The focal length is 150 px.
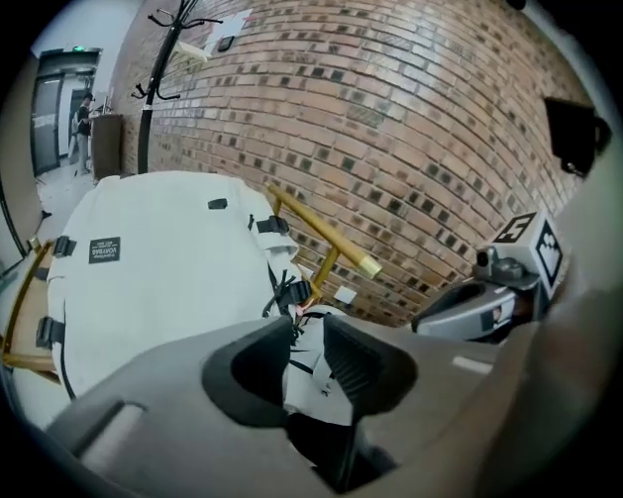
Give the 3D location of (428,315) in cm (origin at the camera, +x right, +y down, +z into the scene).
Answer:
(11.4, 6.5, 11.8)

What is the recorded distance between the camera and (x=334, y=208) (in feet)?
1.865

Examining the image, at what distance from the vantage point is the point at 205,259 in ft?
0.497

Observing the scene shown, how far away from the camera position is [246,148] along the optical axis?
0.556 meters

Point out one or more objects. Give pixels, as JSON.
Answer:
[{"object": "backpack", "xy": [156, 257]}]

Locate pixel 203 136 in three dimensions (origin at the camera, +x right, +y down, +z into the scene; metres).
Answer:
(-0.584, -0.611, 0.581)

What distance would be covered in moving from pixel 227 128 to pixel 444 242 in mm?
1076

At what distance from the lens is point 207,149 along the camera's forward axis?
61.2 cm

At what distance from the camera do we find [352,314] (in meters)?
0.785

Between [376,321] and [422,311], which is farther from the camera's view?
[376,321]

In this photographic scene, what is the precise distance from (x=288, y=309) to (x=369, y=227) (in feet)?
1.543

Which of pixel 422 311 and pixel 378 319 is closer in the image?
pixel 422 311

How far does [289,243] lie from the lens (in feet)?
0.824

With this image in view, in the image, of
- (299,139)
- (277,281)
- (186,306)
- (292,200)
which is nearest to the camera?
(186,306)

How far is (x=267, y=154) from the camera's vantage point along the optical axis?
0.546 meters

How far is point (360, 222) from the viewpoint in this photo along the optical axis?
56.1 centimetres

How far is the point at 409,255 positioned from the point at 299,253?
0.486 meters

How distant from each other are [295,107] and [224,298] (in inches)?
25.70
